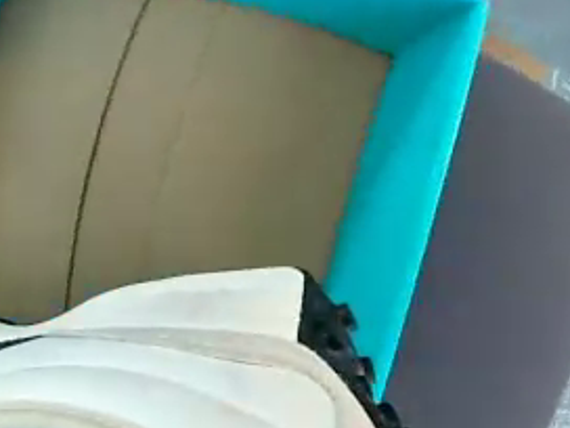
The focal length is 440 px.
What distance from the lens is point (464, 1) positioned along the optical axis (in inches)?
8.82

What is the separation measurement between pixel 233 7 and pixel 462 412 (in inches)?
17.15

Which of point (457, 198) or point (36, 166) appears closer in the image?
point (36, 166)

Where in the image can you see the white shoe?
(166, 416)

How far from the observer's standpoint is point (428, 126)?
24.4 cm

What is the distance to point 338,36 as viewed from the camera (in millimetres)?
343

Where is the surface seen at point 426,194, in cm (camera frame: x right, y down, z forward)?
(7.4, -1.2, 22.6)

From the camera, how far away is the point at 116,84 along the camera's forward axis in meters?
0.32

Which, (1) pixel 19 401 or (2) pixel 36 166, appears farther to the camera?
(2) pixel 36 166

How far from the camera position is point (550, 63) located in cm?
122.6

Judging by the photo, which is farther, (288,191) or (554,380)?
(554,380)

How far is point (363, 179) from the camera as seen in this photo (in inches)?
13.12

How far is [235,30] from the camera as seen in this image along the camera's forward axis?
33.2 centimetres

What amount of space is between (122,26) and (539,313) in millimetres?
483

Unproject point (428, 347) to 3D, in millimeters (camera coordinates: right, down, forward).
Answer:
(133, 124, 383)

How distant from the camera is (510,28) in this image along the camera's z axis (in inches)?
47.35

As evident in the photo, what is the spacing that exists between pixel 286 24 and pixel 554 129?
11.31 inches
